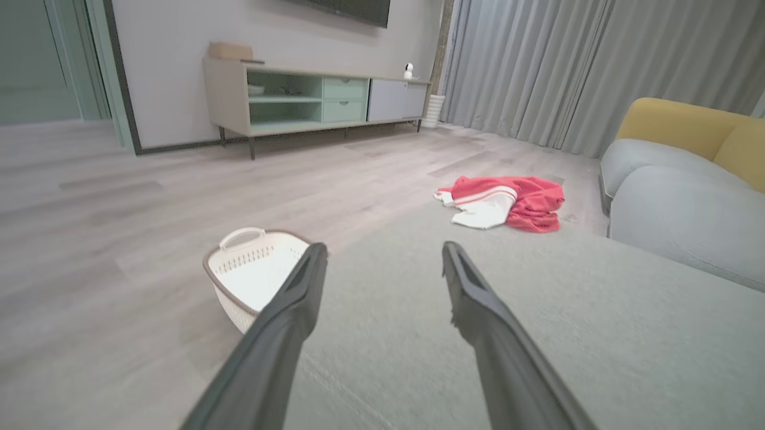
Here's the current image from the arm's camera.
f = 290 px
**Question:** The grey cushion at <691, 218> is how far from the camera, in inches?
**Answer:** The grey cushion at <691, 218> sits about 27.4 inches away.

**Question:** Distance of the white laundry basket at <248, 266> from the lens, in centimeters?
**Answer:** I'd say 73.6 centimeters.

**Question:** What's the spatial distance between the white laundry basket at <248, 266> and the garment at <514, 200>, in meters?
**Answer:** About 0.629 meters, straight-line.

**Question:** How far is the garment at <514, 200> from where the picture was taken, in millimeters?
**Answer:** 477 millimeters from the camera.

